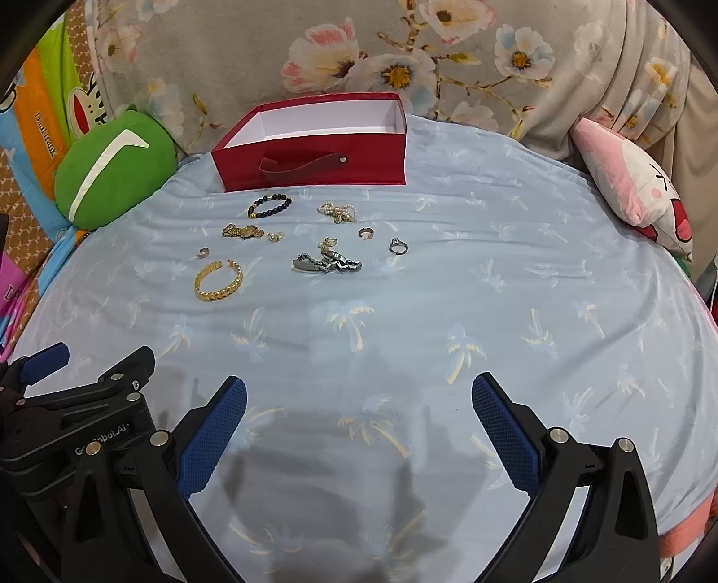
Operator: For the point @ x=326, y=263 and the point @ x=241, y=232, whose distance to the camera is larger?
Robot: the point @ x=241, y=232
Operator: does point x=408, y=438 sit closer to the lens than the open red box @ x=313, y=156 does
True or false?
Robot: true
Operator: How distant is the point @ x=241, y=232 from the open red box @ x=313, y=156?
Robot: 168 mm
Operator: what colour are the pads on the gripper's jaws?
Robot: dark blue
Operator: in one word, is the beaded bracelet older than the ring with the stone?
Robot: unknown
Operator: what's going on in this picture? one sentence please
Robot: a gripper with blue pads is held over a light blue sheet with palm trees on it, where pieces of jewelry are laid out in front of an open box, with cushions off to the sides.
